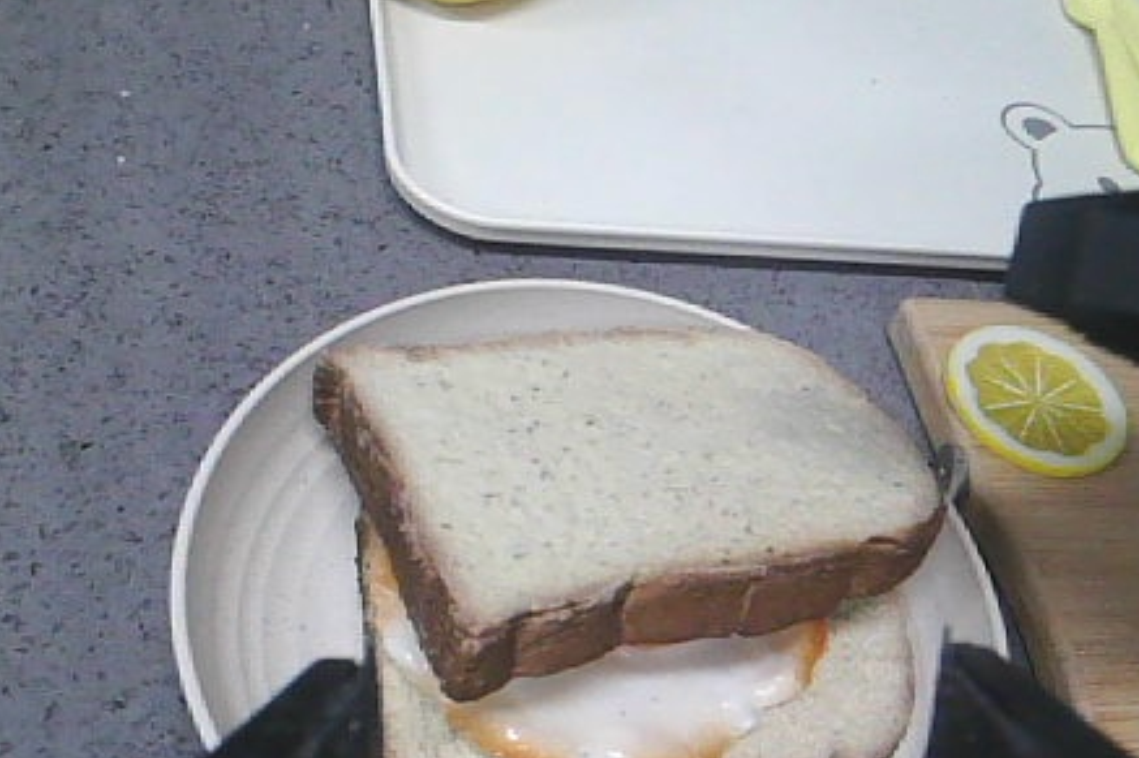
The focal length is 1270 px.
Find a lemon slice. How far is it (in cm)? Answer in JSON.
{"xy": [1025, 389], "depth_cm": 39.4}
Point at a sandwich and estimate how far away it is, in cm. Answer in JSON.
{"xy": [637, 537], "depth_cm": 27.6}
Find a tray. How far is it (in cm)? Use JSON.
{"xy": [806, 63], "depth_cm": 52.0}
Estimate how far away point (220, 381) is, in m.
0.34
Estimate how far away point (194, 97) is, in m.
0.42
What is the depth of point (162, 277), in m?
0.36
